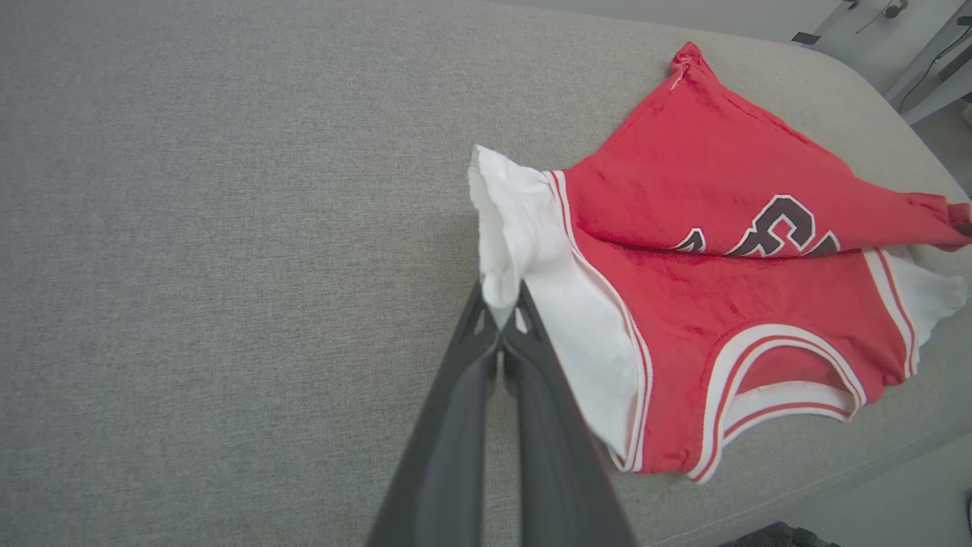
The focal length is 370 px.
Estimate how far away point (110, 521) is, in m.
0.15
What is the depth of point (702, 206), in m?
0.26
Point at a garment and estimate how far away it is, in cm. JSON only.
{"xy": [710, 343], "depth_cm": 23.4}
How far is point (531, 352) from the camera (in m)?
0.08
